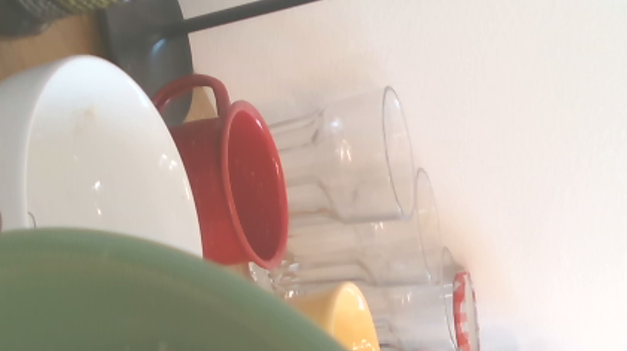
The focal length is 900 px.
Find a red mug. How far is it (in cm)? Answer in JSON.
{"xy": [243, 180], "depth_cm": 50.0}
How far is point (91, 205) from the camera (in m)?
0.405
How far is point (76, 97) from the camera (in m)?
0.355
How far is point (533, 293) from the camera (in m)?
0.682
